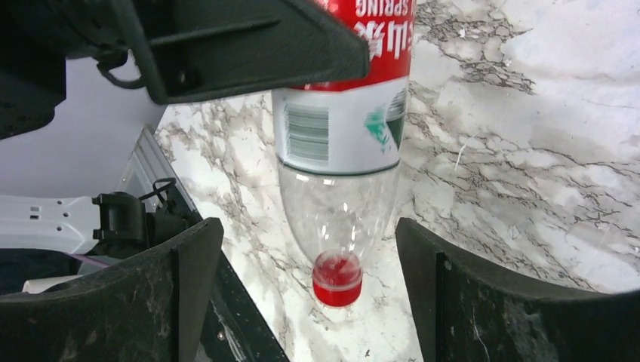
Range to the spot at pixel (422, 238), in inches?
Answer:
About 4.5 in.
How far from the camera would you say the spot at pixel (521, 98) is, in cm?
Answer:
Roughly 27.5 cm.
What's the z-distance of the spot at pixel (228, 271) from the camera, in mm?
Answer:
The spot at pixel (228, 271) sits about 474 mm away.
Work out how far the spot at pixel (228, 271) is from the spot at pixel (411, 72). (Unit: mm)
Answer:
roughly 362 mm
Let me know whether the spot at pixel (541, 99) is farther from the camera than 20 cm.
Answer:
yes
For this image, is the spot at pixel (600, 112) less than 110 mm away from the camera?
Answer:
no
